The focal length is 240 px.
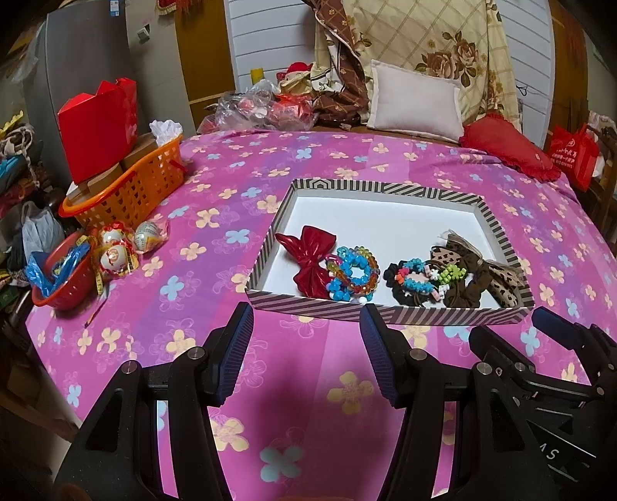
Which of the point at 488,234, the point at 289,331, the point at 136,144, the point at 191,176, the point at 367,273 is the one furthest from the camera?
the point at 191,176

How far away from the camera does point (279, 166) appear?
51.1cm

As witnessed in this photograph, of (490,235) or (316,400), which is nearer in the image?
(316,400)

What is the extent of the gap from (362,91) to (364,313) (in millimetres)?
984

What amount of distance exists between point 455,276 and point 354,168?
1.089ft

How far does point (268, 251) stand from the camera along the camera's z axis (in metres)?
0.286

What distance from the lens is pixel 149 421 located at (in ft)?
0.166

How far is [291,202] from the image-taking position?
14.54 inches

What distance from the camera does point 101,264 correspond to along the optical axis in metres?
0.276

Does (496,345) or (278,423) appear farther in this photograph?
(278,423)

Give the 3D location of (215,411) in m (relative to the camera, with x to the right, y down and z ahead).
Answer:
(-0.083, 0.147, 0.172)

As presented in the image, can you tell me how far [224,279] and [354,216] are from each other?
0.683 ft

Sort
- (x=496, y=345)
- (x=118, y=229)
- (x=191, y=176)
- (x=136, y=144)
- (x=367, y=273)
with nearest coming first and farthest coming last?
(x=496, y=345), (x=367, y=273), (x=118, y=229), (x=136, y=144), (x=191, y=176)

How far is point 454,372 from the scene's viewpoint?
6.6 centimetres

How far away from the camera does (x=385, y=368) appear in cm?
7.8

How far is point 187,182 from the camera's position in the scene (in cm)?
51.0

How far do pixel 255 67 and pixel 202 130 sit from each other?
46.8 cm

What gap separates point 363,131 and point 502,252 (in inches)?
28.28

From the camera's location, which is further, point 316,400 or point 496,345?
point 316,400

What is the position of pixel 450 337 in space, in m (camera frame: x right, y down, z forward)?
(0.153, 0.089, 0.205)

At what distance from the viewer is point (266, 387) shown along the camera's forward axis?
191mm

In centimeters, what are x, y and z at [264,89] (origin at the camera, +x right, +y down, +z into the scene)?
(-17.4, -69.4, 83.2)

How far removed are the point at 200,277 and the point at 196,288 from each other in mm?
18
